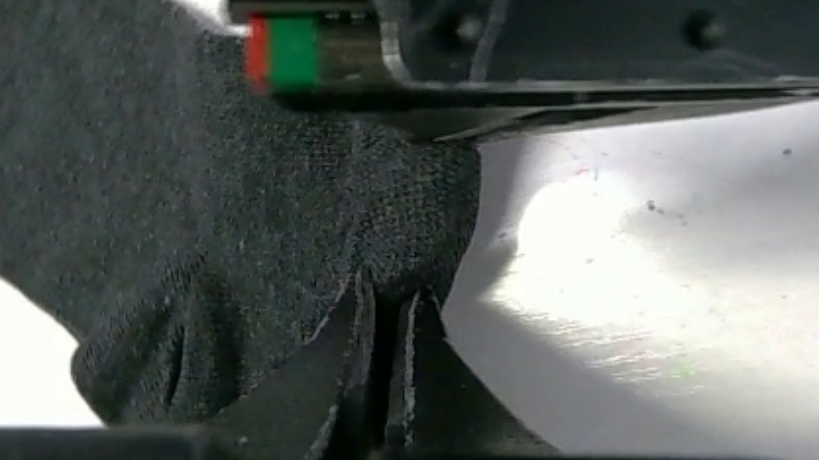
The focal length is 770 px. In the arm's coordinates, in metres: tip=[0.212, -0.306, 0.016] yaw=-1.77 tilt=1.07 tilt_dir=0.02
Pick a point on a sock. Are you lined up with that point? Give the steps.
Sock: at (48, 111)
Spot straight below the gripper: (416, 296)
Error right in the image ≈ -0.107 m
Error up in the image ≈ 0.049 m
Image right, in the arm's axes = (cos(yaw), sin(yaw)) = (cos(-1.77), sin(-1.77)) = (-0.198, -0.980)
Image up, in the arm's axes = (-sin(yaw), cos(yaw)) = (0.980, -0.198)
Move = error right × image right + error up × image up = -0.107 × (-0.198, -0.980) + 0.049 × (0.980, -0.198) = (0.069, 0.095) m
Goal = tip + move = (0.212, -0.306) + (0.069, 0.095) = (0.281, -0.211) m
Distance to move = √(0.069² + 0.095²) = 0.117 m
Lined up (within 0.02 m)? 0.117 ≥ 0.02, so no
